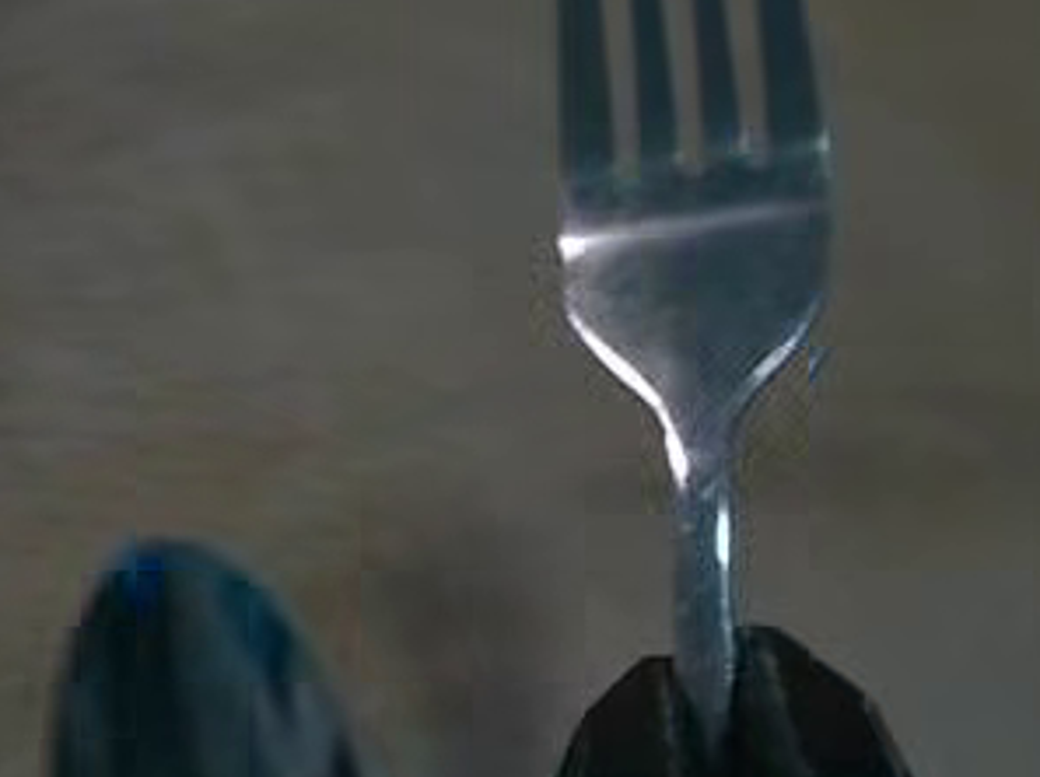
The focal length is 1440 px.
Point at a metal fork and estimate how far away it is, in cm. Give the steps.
Pixel: (691, 253)
Opposite edges: (562, 250), (824, 250)
Apparent span = 824 - 562 = 262 px
Physical span ≈ 2.3 cm
Depth = focal length · physical span / apparent span = 1440 · 2.3 / 262 = 12.6 cm
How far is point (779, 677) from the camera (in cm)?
9.5
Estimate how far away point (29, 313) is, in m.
0.23
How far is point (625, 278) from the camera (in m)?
0.12
